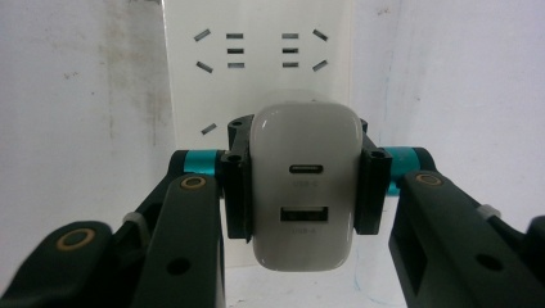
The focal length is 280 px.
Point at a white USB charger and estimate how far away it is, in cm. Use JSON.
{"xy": [305, 187], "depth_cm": 9.1}
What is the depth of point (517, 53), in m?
0.17
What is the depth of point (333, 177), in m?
0.09
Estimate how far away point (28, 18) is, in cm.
13.7
